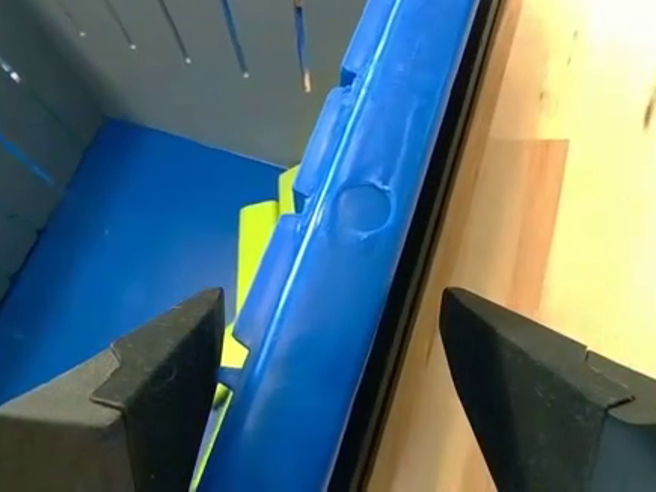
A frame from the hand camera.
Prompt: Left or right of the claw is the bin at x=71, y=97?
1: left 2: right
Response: 1

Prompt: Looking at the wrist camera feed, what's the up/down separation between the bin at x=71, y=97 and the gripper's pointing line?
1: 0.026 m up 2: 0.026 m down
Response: 1

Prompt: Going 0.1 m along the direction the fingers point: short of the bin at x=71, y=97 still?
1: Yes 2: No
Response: 1

